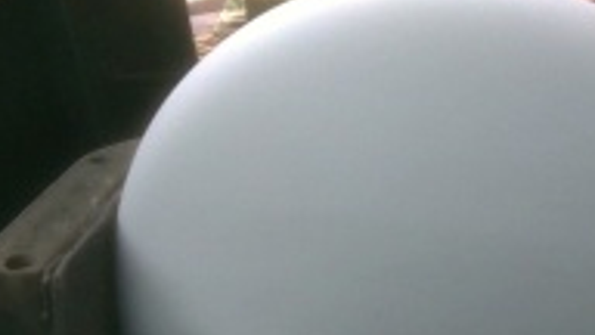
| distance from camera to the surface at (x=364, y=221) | 67 millimeters. |
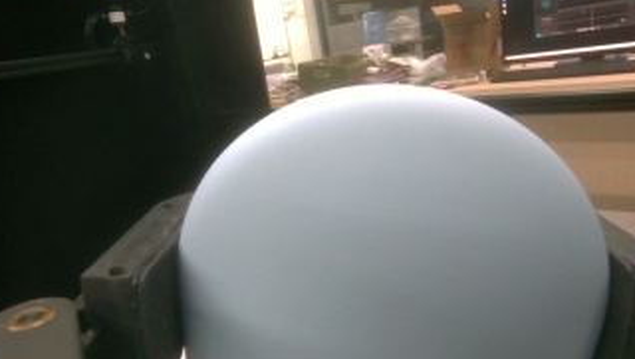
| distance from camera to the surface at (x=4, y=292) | 1123 millimeters. |
